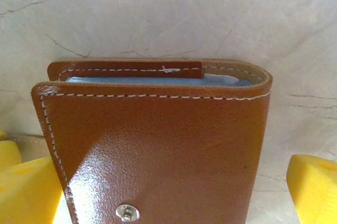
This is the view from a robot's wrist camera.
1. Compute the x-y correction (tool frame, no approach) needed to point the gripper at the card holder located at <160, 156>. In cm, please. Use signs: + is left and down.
(0.5, -1.3)
